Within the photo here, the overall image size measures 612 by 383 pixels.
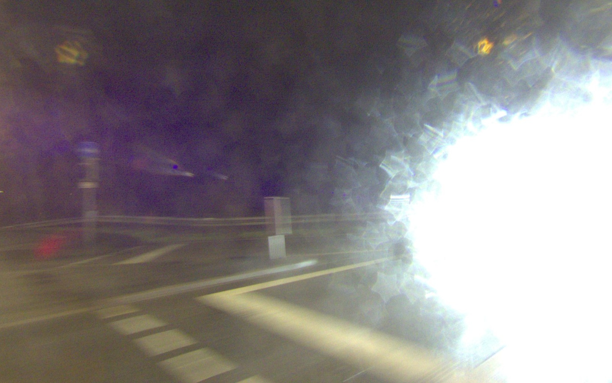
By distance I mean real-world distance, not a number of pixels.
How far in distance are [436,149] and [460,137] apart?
10.8 feet

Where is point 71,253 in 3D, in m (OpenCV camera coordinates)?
(-7.04, 1.78, 10.99)

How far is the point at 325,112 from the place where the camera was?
126 ft

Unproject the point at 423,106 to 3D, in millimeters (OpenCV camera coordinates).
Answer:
(12853, -9027, 40821)

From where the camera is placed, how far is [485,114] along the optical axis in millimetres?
29880

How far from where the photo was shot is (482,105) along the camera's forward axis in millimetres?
31659

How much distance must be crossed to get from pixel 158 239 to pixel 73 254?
344cm

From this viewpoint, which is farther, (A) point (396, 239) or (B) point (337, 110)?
(B) point (337, 110)

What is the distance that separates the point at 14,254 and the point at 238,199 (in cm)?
1212

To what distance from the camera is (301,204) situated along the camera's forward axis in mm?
22100

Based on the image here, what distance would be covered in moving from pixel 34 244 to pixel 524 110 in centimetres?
8978

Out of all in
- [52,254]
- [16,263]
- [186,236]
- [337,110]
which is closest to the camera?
[16,263]

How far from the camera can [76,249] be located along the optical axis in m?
12.3

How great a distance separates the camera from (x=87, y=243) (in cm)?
1384

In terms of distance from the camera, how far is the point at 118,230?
16.7 m

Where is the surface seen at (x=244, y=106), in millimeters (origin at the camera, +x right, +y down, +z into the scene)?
(-3120, -4182, 18742)

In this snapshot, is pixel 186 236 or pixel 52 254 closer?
pixel 52 254

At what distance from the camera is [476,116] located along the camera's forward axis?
3318 centimetres

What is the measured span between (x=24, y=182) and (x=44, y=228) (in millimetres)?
10579

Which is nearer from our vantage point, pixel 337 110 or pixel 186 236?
pixel 186 236

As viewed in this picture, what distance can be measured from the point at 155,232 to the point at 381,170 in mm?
28297

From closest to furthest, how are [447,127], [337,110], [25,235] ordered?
[25,235]
[447,127]
[337,110]

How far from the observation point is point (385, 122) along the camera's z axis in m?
37.3
